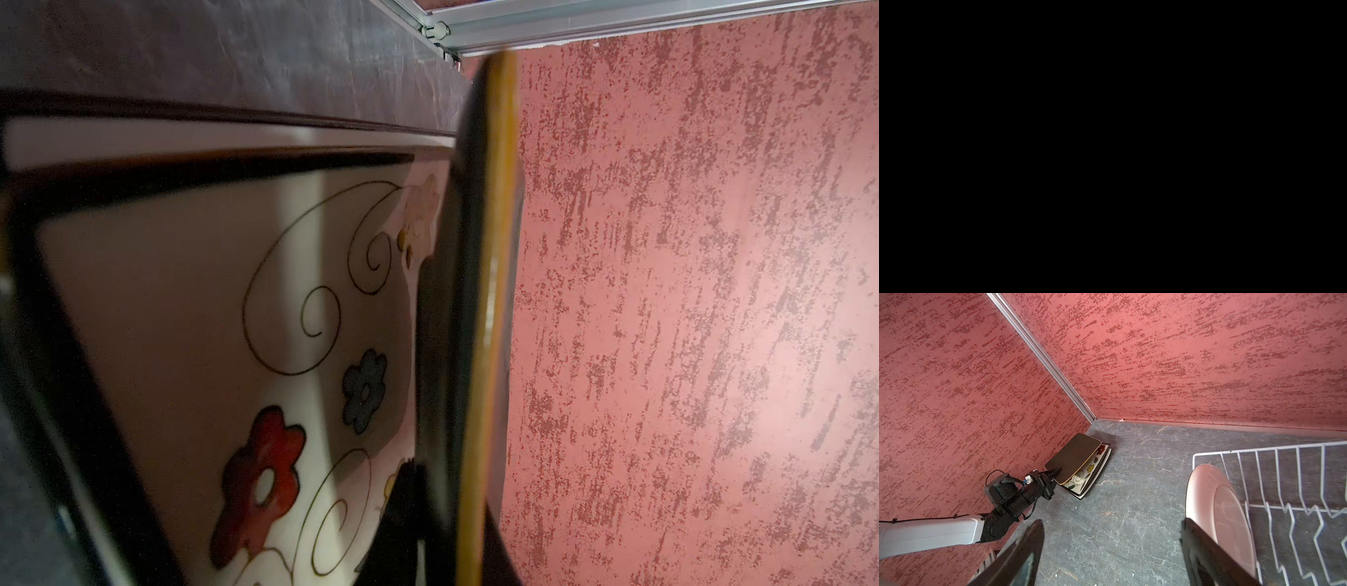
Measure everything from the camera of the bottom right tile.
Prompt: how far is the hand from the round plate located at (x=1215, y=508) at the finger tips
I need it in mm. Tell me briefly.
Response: approx 195 mm

